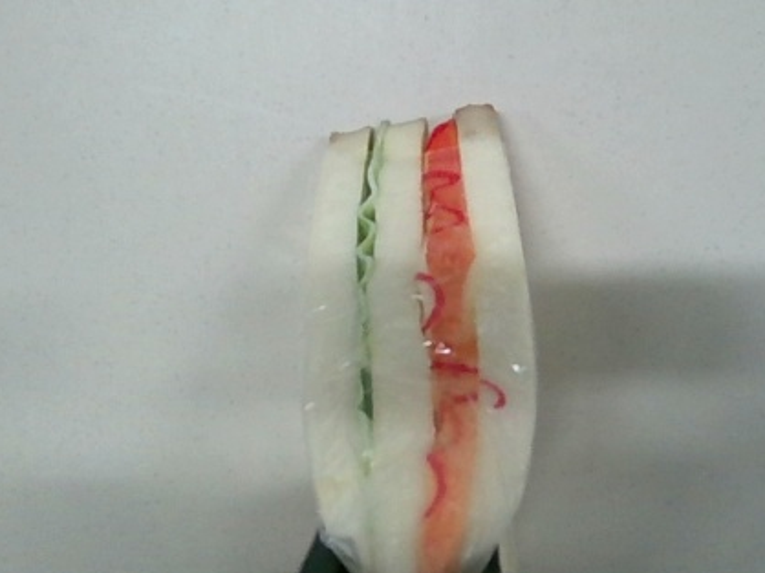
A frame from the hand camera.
- How much distance separates the camera from the sandwich at pixel <427, 328>?
a. 5.6 cm b. 9.1 cm c. 23.5 cm d. 14.6 cm
- d.
- Looking through the gripper camera, what's the vertical distance between the gripper's aim line and the sandwich at pixel <427, 328>?
a. down 5.2 cm b. up 5.2 cm
- b.
- L/R offset to the sandwich at pixel <427, 328> from the tips? Measure in cm.
- right 0.4 cm
